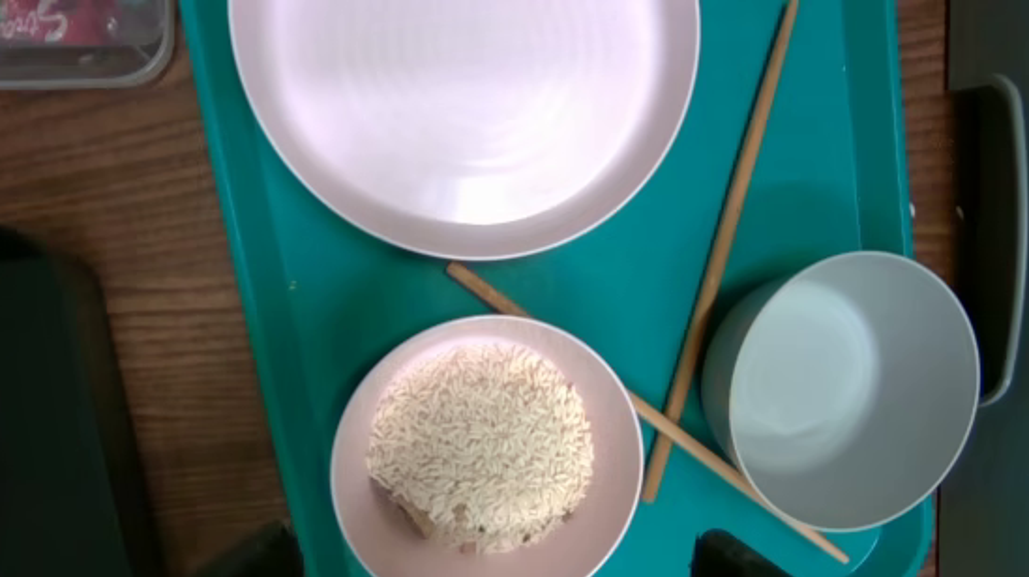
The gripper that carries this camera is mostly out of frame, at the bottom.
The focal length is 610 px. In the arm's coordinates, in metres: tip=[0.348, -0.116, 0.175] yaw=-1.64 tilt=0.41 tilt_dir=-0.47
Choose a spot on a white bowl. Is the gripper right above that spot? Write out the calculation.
White bowl: pixel (840, 381)
Spot straight below the gripper: (430, 385)
Offset right in the image ≈ 0.202 m
Offset up in the image ≈ -0.002 m
Image right, in the arm's axes = (cos(yaw), sin(yaw)) = (cos(-1.64), sin(-1.64)) = (-0.069, -0.998)
Image up, in the arm's axes = (-sin(yaw), cos(yaw)) = (0.998, -0.069)
Move = offset right · image right + offset up · image up = 0.202 · (-0.069, -0.998) + (-0.002) · (0.998, -0.069) = (-0.016, -0.201) m
Goal = tip + move = (0.348, -0.116) + (-0.016, -0.201) = (0.332, -0.317) m
Length of the move = √((-0.016)² + (-0.201)²) = 0.202 m
Lined up (within 0.02 m)? 0.202 ≥ 0.02, so no
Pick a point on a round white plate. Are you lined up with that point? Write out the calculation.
Round white plate: pixel (469, 118)
Spot straight below the gripper: (430, 385)
Offset right in the image ≈ 0.016 m
Offset up in the image ≈ 0.113 m
Image right, in the arm's axes = (cos(yaw), sin(yaw)) = (cos(-1.64), sin(-1.64)) = (-0.069, -0.998)
Image up, in the arm's axes = (-sin(yaw), cos(yaw)) = (0.998, -0.069)
Move = offset right · image right + offset up · image up = 0.016 · (-0.069, -0.998) + 0.113 · (0.998, -0.069) = (0.112, -0.024) m
Goal = tip + move = (0.348, -0.116) + (0.112, -0.024) = (0.460, -0.140) m
Length of the move = √(0.112² + (-0.024)²) = 0.115 m
Lined up (within 0.02 m)? 0.115 ≥ 0.02, so no
